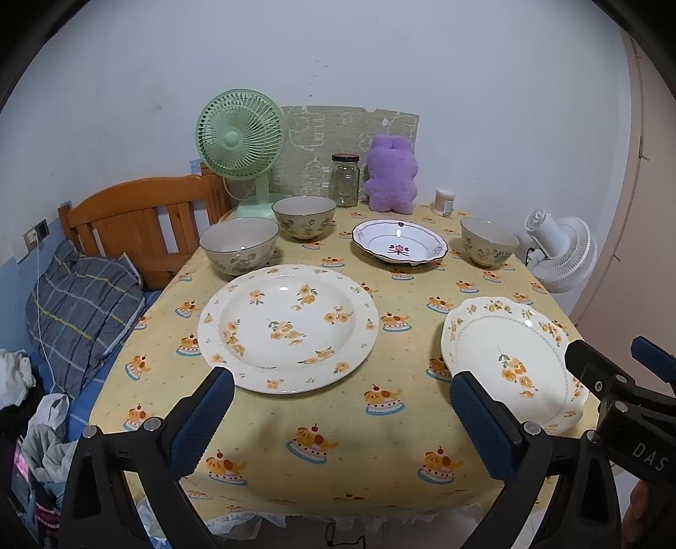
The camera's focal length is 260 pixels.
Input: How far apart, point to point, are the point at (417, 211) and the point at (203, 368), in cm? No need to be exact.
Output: The direct distance between the point at (417, 211) and the point at (203, 368) works out to 65 centimeters.
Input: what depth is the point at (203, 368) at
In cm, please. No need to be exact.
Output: The estimated depth of the point at (203, 368) from the camera is 25 centimeters.
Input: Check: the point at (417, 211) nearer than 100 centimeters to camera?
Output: yes
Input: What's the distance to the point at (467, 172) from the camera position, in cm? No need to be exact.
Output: From the lens, the point at (467, 172) is about 67 centimeters away.
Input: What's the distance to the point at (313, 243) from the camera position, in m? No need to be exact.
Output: From where the picture was taken, the point at (313, 243) is about 0.50 meters away.
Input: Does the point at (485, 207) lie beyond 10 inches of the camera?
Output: yes
